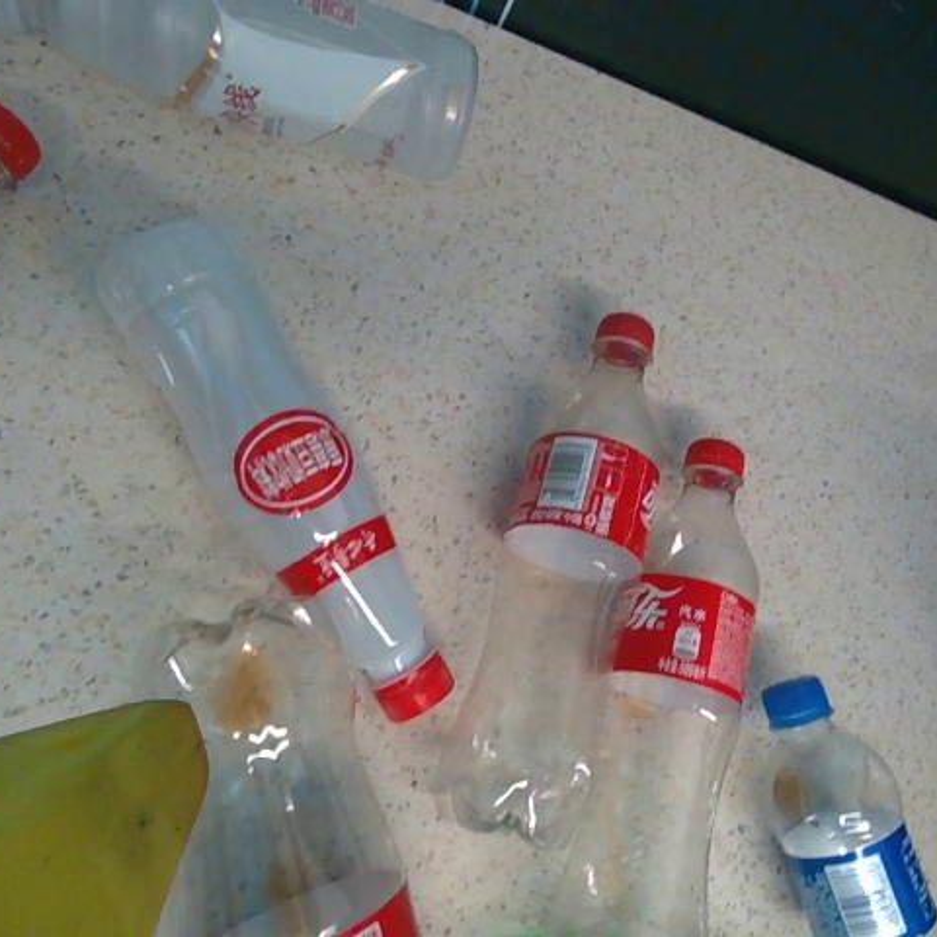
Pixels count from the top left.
Prompt: Need to know how long the logo bottle seen at (293, 469) is before moving on.
A) 10 cm
B) 14 cm
C) 20 cm
Response: C) 20 cm

Prompt: Set the gripper width for the logo bottle seen at (293, 469): how wide is it?
A) 5 cm
B) 3 cm
Response: A) 5 cm

Prompt: Where along the depth axis is the logo bottle seen at (293, 469), counting from the camera?
A) 49 cm
B) 8 cm
C) 27 cm
D) 15 cm
Response: C) 27 cm

